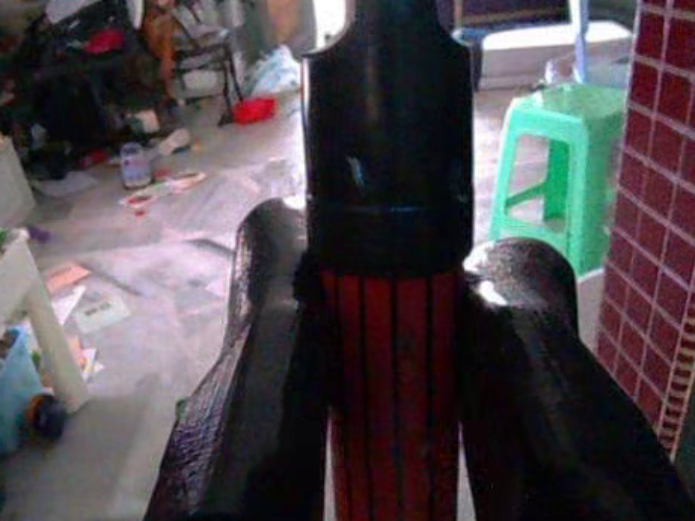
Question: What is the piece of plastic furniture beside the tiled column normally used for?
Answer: It is normally used for sitting on.

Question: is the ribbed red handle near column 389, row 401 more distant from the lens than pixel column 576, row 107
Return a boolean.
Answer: false

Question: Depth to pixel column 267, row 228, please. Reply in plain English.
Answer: 9.6 cm.

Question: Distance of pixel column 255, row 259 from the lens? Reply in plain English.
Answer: I'd say 8.9 cm.

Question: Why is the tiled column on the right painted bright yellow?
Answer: It is not yellow; its tiles are dark red.

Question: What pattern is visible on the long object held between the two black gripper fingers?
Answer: It has dark lines running lengthwise along it.

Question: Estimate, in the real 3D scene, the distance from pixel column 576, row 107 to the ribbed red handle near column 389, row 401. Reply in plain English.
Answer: Roughly 138.9 cm in a straight line.

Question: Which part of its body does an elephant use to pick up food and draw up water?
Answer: An elephant uses its trunk to pick up food and draw up water.

